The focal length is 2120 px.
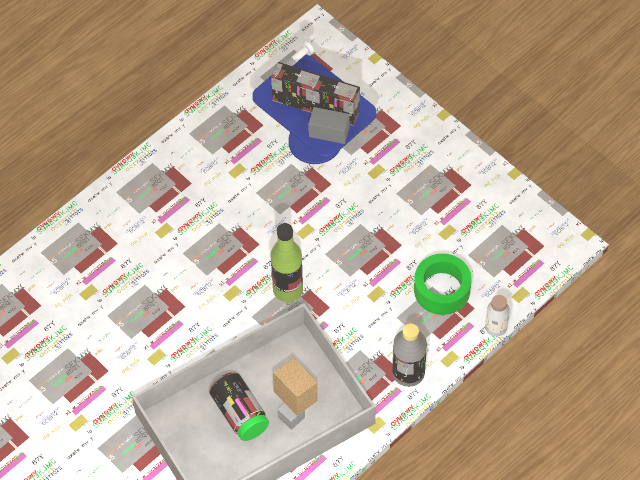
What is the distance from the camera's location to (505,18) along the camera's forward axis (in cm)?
552.9

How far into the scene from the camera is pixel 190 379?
160.26 inches

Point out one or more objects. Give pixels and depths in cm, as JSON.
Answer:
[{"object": "cube", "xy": [289, 416], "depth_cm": 401.5}, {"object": "box", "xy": [295, 386], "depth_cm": 396.6}]

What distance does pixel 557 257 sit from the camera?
422.6 cm

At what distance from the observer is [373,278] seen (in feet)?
13.80

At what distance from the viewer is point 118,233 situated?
426.6 cm

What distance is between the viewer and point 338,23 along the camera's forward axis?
451.9 centimetres

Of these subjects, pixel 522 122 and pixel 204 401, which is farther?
pixel 522 122

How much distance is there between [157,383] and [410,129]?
2.606 ft

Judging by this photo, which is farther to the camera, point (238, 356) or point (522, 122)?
point (522, 122)

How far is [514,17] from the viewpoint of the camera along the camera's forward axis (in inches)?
217.73

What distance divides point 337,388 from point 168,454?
36.4 centimetres

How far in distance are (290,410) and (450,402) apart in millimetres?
1024

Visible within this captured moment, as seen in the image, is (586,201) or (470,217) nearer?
(470,217)

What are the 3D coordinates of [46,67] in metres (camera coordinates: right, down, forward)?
(-0.706, -0.445, 5.469)

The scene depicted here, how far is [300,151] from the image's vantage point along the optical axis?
14.269 feet

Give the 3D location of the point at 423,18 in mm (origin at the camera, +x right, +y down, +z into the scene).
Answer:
(270, -578, 5532)

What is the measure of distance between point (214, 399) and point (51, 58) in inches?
67.62
